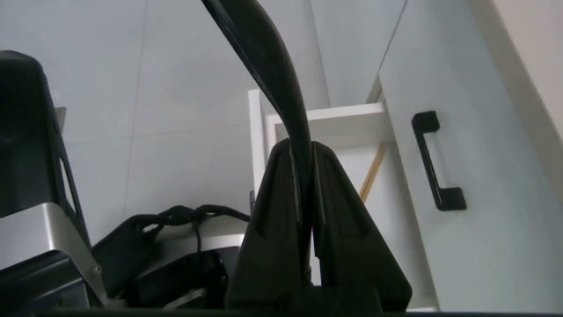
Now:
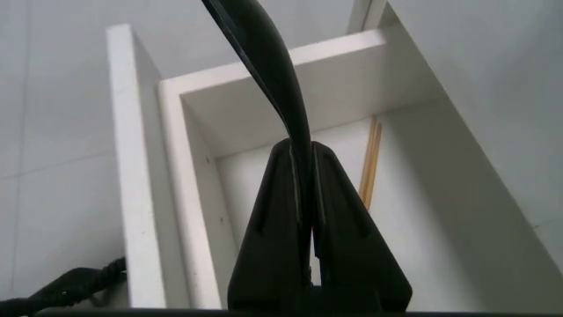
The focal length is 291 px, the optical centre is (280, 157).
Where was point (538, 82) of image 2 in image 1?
[417, 159]
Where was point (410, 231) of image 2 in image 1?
[386, 215]
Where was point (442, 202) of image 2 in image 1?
[411, 202]
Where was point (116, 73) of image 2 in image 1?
[251, 118]
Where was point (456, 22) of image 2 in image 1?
[402, 124]
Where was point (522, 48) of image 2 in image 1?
[415, 145]
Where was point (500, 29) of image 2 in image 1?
[411, 135]
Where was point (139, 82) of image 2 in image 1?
[261, 123]
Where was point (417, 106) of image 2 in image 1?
hidden
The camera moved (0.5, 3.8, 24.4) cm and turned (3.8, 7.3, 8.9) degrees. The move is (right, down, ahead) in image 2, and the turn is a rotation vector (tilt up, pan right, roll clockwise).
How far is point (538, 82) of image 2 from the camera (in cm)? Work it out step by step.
Match in image 1: (417, 159)
Lens distortion: small
Without the rotation = (417, 159) rotated by (-3.8, -7.3, -8.9) degrees = (374, 160)
Shift in x = 374 - 538 = -164 px
Pixels from centre = 374 - 280 = 94 px
Depth = (focal length * move right - pixels from centre * move ahead) / shift = (291 * 0.5 - 94 * 24.4) / (-164) = (145.5 - 2293.6) / (-164) = -2148.1 / (-164) = 13.1 cm
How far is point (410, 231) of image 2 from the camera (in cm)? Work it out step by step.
Match in image 1: (386, 215)
Lens distortion: small
Without the rotation = (386, 215) rotated by (-3.8, -7.3, -8.9) degrees = (356, 219)
Shift in x = 356 - 410 = -54 px
Pixels from centre = 356 - 280 = 76 px
Depth = (focal length * move right - pixels from centre * move ahead) / shift = (291 * 0.5 - 76 * 24.4) / (-54) = (145.5 - 1854.4) / (-54) = -1708.9 / (-54) = 31.6 cm
